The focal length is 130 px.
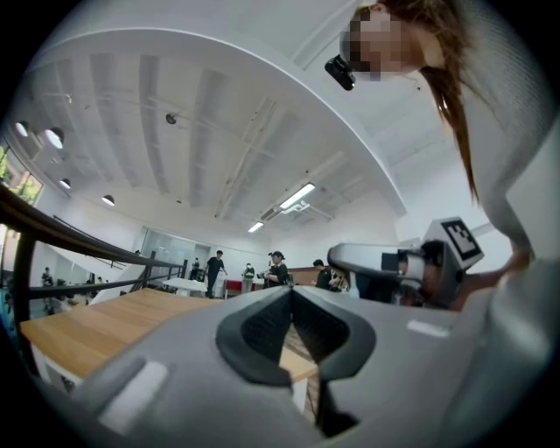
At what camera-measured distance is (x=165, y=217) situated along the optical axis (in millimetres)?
4213

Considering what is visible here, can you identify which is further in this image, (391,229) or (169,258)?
(169,258)

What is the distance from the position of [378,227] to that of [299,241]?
106.30 inches

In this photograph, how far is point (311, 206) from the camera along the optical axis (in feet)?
10.75

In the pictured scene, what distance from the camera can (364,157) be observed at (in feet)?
3.68

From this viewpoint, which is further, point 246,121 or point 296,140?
point 296,140

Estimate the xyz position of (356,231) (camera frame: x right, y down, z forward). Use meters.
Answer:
(1.969, 0.217, 3.254)

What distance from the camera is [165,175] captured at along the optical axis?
332.5 cm

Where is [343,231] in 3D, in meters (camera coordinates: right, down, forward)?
(1.733, 0.232, 3.571)

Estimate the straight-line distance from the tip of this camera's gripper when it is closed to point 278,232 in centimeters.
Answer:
591.3

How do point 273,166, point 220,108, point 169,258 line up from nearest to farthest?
point 220,108, point 273,166, point 169,258

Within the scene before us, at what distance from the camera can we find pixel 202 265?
5.22m

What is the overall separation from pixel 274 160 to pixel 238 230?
3.88 meters

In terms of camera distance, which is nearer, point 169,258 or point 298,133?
point 298,133

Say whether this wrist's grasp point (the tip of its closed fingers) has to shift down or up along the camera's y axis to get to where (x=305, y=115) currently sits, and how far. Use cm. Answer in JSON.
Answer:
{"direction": "up", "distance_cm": 89.1}

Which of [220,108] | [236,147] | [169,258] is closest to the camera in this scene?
[220,108]

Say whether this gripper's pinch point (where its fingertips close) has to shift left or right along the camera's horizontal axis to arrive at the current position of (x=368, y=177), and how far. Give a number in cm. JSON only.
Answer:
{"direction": "right", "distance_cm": 101.3}

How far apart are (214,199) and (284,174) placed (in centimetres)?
282.4

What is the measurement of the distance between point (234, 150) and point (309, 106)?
2.30 m

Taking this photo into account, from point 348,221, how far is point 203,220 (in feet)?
17.85

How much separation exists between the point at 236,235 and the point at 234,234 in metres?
0.11

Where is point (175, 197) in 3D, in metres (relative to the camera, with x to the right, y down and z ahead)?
(-4.406, -1.072, 4.501)

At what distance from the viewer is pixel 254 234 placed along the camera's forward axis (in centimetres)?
609.2

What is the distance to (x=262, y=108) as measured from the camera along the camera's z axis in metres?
1.71

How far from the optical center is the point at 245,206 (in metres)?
4.70

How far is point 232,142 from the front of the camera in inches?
93.70

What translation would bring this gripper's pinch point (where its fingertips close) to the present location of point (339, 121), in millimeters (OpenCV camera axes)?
(439, -868, 738)
